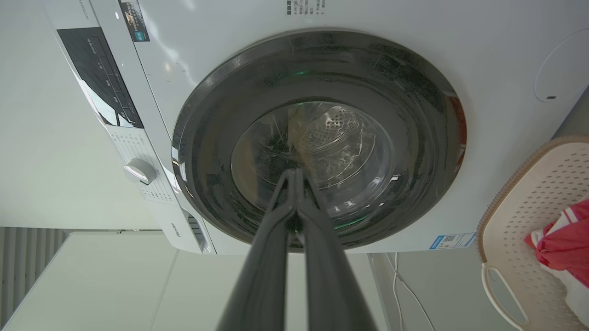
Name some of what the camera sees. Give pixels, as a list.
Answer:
- basket (529,216)

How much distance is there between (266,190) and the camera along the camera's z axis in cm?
46.8

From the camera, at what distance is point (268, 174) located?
465 millimetres

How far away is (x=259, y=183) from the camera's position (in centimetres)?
46.2
